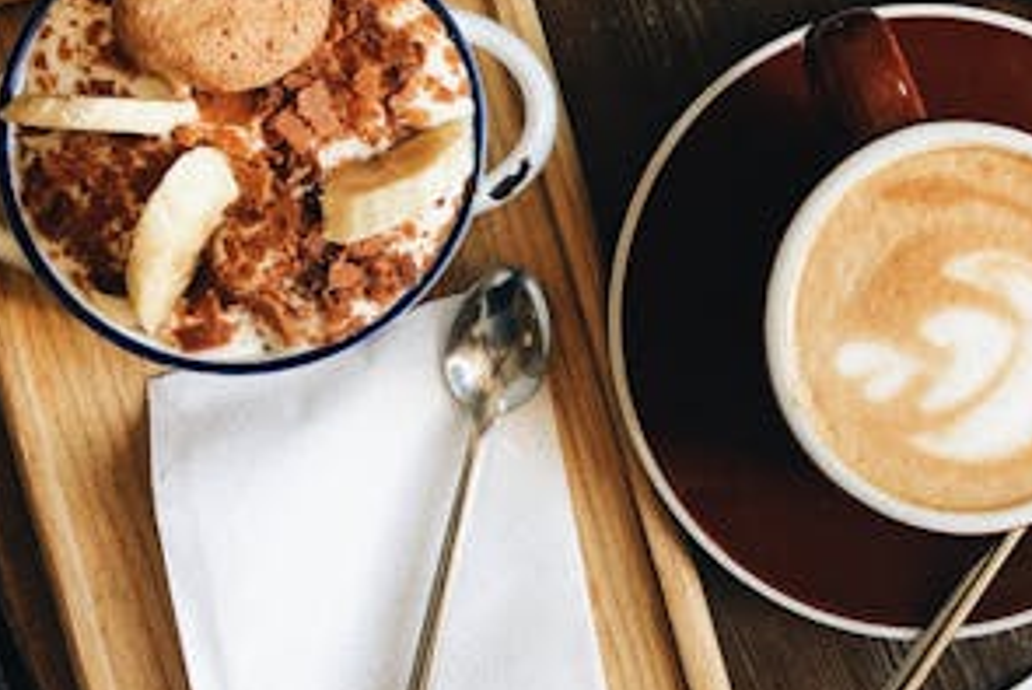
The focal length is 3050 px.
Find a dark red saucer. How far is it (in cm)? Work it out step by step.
Position in the image: (722, 327)
Opposite edges: (785, 600), (974, 12)
Apparent size = √((974 − 785)² + (600 − 12)²) = 618 px
True size ≈ 15.0 cm
Distance = focal length × true size / apparent size = 3050 × 15.0 / 618 = 74.0 cm
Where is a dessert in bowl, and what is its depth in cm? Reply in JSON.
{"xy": [243, 138], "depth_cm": 69.2}
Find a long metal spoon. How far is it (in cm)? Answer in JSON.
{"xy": [488, 394], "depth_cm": 73.5}
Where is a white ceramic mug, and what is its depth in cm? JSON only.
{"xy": [19, 243], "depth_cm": 69.1}
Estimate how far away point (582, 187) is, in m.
0.75
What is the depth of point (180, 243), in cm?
68.0
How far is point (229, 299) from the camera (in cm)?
68.7
